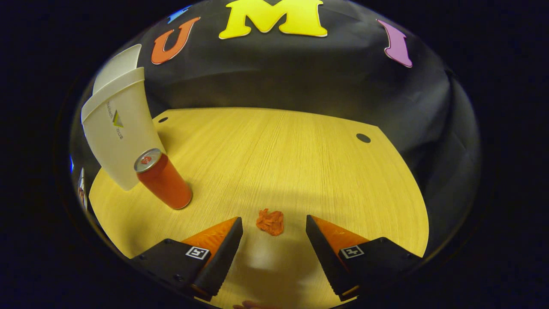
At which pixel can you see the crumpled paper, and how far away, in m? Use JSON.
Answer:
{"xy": [270, 221], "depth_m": 0.177}

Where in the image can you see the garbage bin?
(118,137)

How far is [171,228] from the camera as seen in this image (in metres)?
0.152

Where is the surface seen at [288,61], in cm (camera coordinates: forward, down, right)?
(31.5, -33.5, 3.9)

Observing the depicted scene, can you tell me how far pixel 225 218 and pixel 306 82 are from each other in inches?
18.19

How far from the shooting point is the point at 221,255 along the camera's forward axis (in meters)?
0.069

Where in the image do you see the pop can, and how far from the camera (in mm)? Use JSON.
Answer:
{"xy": [163, 180], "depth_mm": 132}

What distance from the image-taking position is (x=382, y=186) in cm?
23.2

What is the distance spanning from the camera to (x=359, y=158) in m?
0.297

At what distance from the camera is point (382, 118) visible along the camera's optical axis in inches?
15.84

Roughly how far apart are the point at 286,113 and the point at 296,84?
0.401 feet

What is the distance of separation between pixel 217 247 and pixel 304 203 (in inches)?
6.36

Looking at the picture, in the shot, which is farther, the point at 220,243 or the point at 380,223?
the point at 380,223

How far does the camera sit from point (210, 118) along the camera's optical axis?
0.424 meters

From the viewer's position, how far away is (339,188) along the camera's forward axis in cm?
23.2

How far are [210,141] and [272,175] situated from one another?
0.650 ft

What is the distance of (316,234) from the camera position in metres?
0.107

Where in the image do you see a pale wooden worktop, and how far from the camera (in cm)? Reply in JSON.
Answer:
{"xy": [300, 145], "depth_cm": 32.3}

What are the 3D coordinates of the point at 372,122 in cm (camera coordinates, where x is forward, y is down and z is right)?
(43.7, -16.8, 39.9)

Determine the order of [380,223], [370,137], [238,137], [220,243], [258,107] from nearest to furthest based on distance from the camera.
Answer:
[220,243]
[380,223]
[238,137]
[370,137]
[258,107]

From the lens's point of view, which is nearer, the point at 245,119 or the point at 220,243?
the point at 220,243
